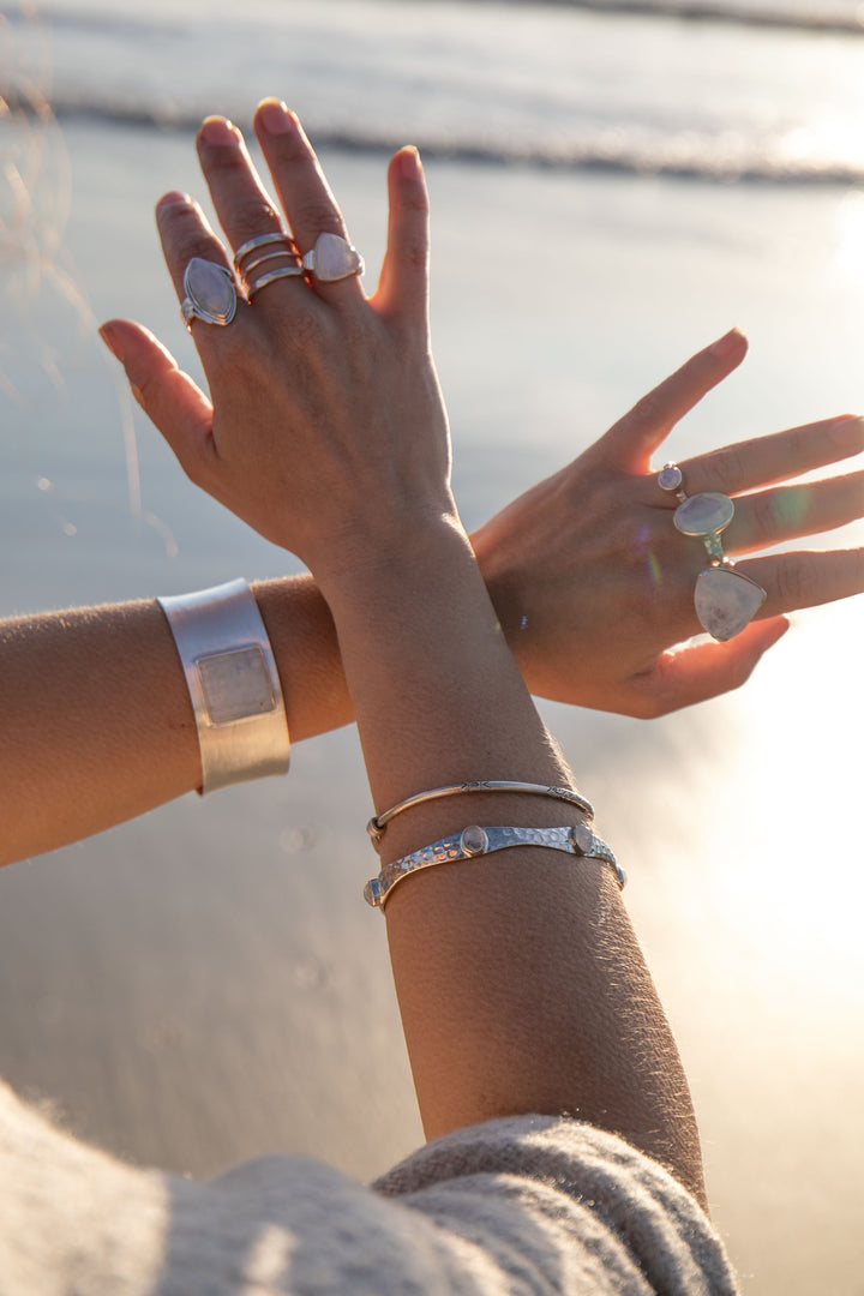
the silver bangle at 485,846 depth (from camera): 0.417 m
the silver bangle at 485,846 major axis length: 0.063 m
